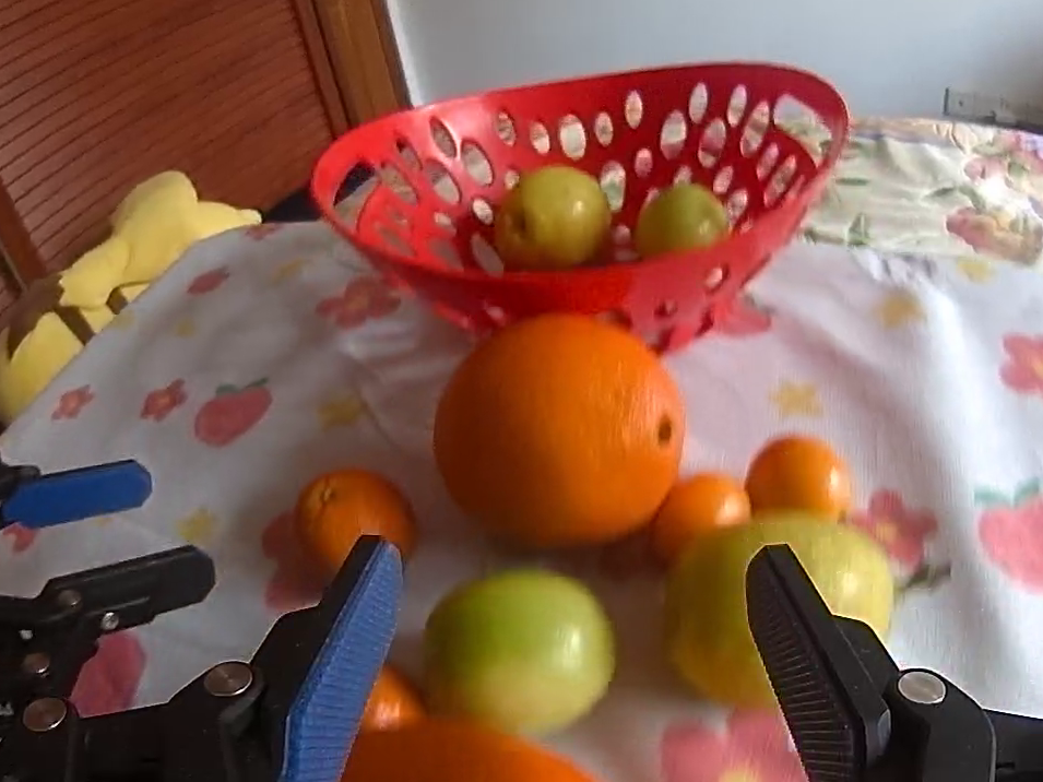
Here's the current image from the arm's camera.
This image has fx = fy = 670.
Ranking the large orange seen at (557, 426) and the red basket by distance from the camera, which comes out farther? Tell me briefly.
The red basket lies farther out.
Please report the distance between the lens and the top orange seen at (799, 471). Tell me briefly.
Estimated at 21.6 centimeters.
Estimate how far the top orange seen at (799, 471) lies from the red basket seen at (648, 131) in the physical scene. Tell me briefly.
Around 25.0 centimeters, point to point.
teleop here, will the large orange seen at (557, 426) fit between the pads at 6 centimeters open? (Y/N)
N
